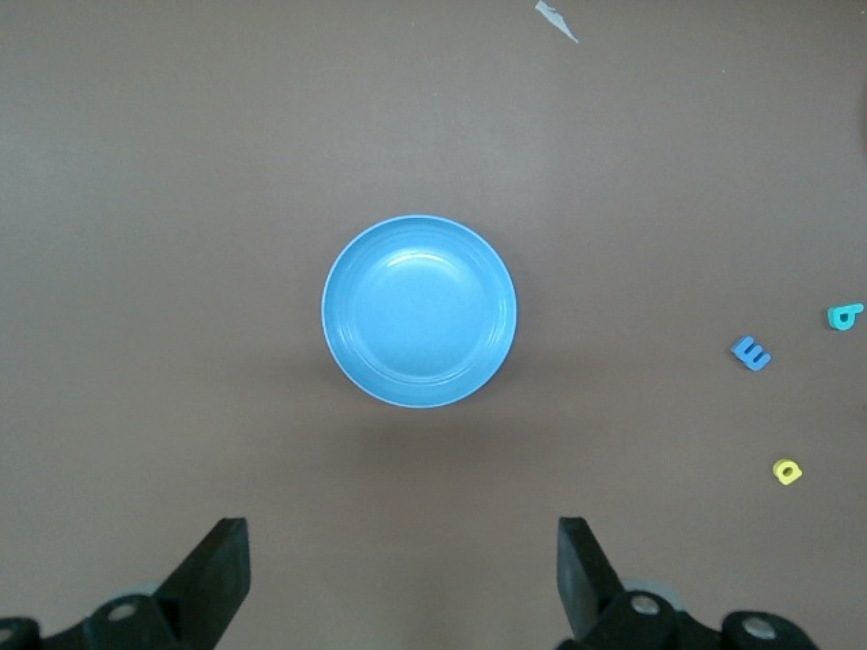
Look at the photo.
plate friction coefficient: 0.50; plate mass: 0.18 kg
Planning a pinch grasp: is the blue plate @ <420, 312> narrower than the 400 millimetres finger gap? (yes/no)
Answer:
Yes
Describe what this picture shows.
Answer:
A round blue plate sits on a plain surface with three small colourful letter-shaped pieces to its right, and two dark gripper fingers reach in from the bottom edge.
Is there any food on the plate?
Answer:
No, it's empty.
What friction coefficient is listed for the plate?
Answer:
The plate's friction coefficient is listed as 0.50.
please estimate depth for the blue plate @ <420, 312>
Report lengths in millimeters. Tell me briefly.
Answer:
The blue plate @ <420, 312> is at a depth of 549 millimetres.
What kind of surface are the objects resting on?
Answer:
A plain grey-brown surface.
